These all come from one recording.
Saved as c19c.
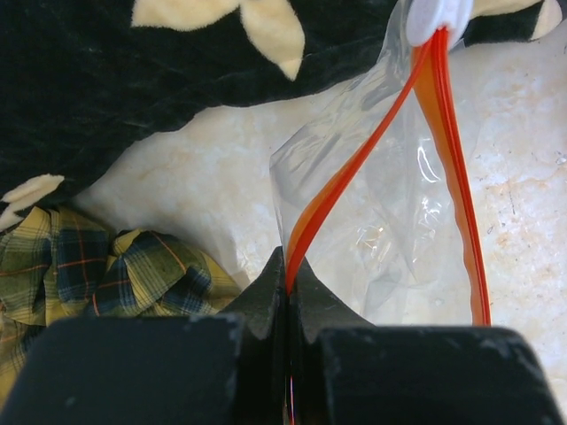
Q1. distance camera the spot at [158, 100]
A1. 29.8cm

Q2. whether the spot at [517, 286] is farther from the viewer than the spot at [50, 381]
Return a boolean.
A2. true

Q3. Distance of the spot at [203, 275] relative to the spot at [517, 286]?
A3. 30.5cm

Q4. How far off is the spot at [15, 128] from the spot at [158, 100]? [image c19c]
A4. 11.2cm

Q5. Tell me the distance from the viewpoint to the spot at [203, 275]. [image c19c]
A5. 34.8cm

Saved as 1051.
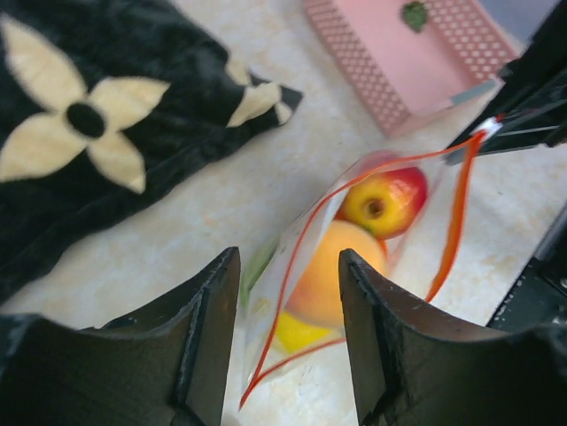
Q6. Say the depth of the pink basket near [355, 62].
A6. 49.3cm

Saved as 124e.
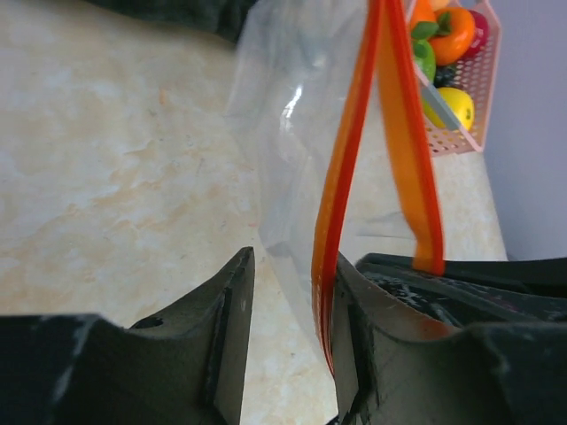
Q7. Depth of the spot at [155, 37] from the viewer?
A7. 30.3cm

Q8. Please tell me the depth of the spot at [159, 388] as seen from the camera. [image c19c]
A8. 3.0cm

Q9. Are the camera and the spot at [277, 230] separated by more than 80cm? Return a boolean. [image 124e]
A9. false

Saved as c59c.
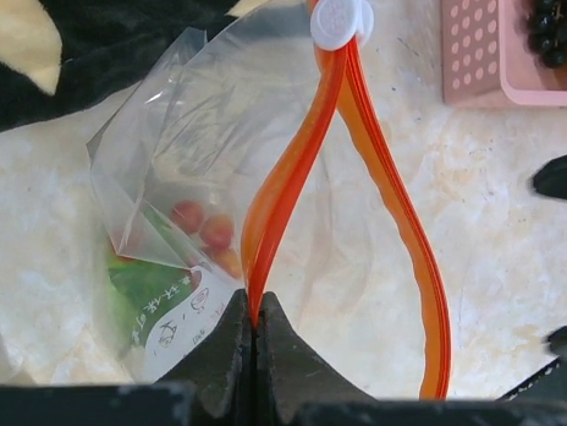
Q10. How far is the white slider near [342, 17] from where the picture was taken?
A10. 13.0cm

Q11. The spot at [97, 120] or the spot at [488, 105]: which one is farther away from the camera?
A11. the spot at [488, 105]

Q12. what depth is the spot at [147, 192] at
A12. 34.8cm

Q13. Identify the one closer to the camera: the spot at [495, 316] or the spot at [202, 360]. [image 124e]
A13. the spot at [202, 360]

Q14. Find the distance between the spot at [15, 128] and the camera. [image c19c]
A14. 27.1cm

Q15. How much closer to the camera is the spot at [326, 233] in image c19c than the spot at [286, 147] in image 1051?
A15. 13.4cm

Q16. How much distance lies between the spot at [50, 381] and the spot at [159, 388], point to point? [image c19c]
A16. 1.0cm

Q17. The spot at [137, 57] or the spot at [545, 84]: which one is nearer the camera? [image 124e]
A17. the spot at [137, 57]

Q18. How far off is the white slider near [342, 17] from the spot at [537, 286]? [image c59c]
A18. 42.6cm

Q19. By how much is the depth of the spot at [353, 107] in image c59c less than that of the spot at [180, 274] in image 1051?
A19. 27.7cm

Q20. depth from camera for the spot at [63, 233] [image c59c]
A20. 35.1cm

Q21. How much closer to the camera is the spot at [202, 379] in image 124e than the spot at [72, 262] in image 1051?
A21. 33.6cm

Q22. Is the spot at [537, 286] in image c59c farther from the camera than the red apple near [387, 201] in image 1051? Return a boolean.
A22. true

